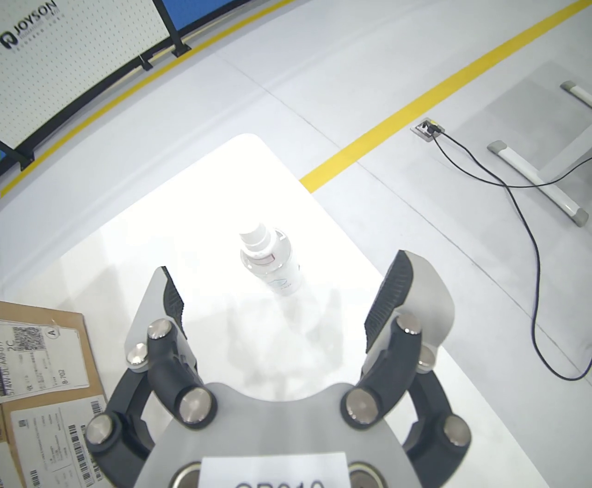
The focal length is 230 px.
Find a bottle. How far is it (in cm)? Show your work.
Location: (270, 267)
Endpoints: (256, 276), (288, 237)
Size in pixels = √((288 - 256)² + (276 - 237)²) = 50 px
Physical size ≈ 4.1 cm
Depth = focal length · physical size / size in pixels = 230 · 4.1 / 50 = 18.9 cm
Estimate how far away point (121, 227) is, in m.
0.321
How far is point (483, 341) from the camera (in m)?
0.701
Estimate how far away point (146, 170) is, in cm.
130.4
